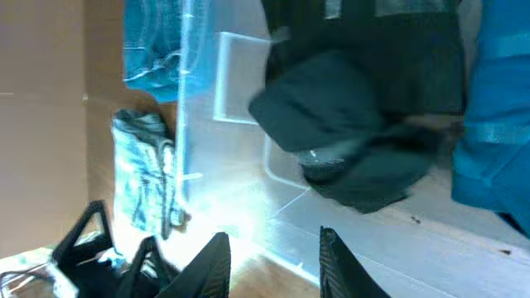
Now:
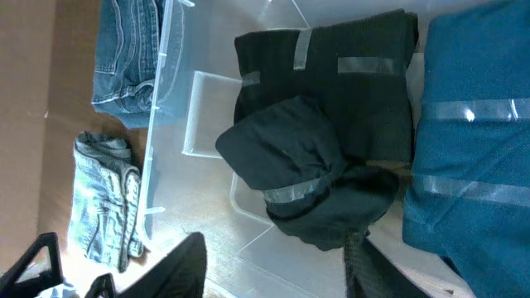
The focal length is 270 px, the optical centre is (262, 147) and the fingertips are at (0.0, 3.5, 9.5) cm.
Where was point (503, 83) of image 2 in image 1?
out of view
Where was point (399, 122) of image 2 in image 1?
[448, 67]
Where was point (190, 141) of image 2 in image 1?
[221, 108]
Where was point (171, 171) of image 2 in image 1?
[204, 141]
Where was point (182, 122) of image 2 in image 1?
[211, 91]
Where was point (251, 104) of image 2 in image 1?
[282, 64]
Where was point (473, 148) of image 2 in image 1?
out of view
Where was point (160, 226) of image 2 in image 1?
[197, 194]
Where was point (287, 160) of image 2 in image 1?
[319, 121]
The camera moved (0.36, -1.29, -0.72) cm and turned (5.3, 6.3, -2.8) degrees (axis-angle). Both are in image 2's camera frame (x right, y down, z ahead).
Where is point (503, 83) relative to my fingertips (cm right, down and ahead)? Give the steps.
Same point in image 1: out of view, so can't triangulate
Depth by eye ~ 17.2 cm
Right of the camera ~ 15.6 cm
Down from the camera ~ -4.2 cm
Offset = (right, down, depth) - fingertips = (15.6, -4.2, 17.2) - (0.0, 3.5, 9.5) = (15.6, -7.7, 7.7) cm
Between the fingers? no
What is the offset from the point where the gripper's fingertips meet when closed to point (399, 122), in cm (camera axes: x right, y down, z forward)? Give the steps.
Same point in image 1: (448, 67)
Lens distortion: small
With the camera's turn undone = (448, 67) rotated by (-5.3, -6.3, 2.8) degrees = (407, 105)
Disparity in y = 105 - 122 = -17 px
Pixels from centre = 105 - 147 = -42 px
Depth = (focal length * move down - pixels from centre * move ahead) / disparity = (270 * (-1.29) - (-42) * (-0.72)) / (-17) = (-348.3 - 30.24) / (-17) = -378.54 / (-17) = 22.3 cm
Right of the camera = (x - centre x) * depth / focal length = (399 - 262) * 22.3 / 270 = 11.3 cm
Down from the camera = (y - centre y) * depth / focal length = (122 - 147) * 22.3 / 270 = -2.1 cm
Offset = (right, down, depth) - fingertips = (11.3, -2.1, 22.3) - (0.0, 3.5, 9.5) = (11.3, -5.6, 12.8) cm
Between the fingers? no
